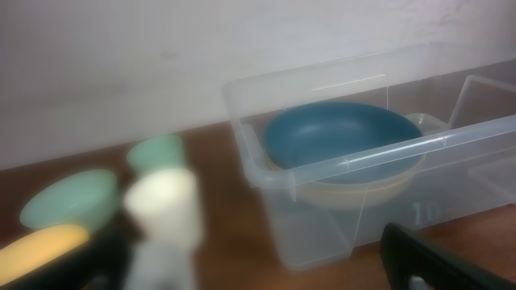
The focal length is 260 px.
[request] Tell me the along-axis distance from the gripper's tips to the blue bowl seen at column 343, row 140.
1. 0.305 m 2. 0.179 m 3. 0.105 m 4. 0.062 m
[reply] 1. 0.305 m
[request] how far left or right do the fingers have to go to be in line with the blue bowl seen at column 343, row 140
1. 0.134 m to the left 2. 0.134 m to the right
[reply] 2. 0.134 m to the right
